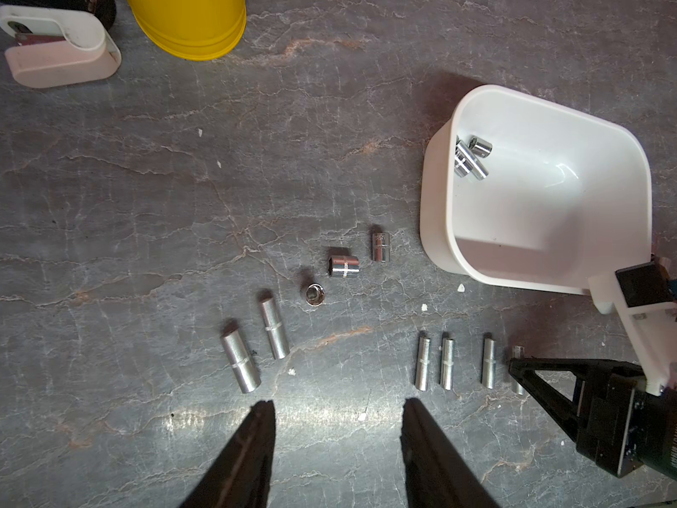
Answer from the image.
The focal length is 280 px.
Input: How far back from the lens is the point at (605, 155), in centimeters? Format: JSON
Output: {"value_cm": 31.6}
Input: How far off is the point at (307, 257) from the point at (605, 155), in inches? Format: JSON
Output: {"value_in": 13.6}
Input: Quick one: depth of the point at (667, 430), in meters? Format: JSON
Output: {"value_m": 0.197}
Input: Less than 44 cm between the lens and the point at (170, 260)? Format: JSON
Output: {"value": true}
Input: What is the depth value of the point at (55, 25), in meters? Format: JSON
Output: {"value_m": 0.198}
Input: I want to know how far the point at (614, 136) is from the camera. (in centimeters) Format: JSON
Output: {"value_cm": 29.5}
